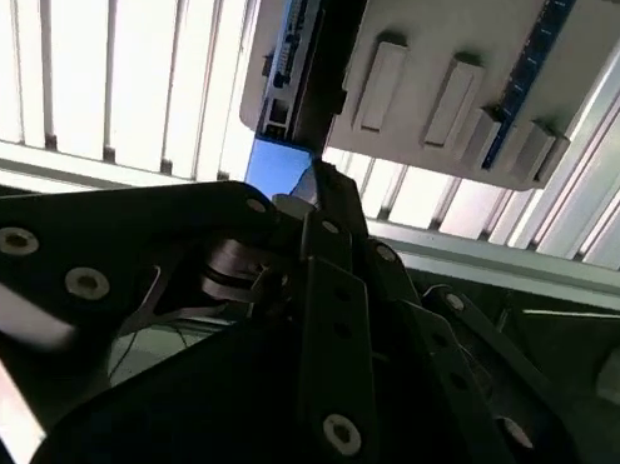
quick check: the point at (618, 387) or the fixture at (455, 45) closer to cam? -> fixture at (455, 45)
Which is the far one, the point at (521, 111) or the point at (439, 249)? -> point at (439, 249)
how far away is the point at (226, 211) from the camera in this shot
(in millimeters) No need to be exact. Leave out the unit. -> 106
